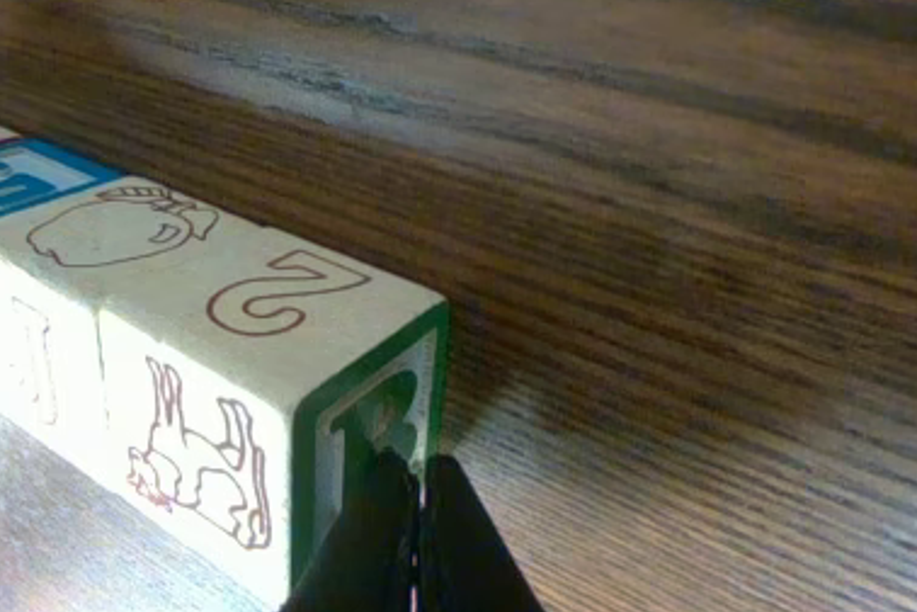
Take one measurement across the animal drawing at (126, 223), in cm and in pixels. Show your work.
Actual span ≈ 2.5 cm
Opposite edges: (28, 242), (204, 209)
Apparent span = sqrt((204 - 28)^2 + (242 - 209)^2) = 179 px
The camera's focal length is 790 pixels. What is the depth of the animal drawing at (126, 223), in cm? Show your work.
Depth = focal length * actual span / apparent span = 790 * 2.5 / 179 = 11.0 cm
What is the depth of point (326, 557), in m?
0.067
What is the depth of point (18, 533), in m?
0.209
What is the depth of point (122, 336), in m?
0.091
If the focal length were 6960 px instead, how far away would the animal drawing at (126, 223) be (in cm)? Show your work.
Depth = focal length * actual span / apparent span = 6960 * 2.5 / 179 = 97.2 cm
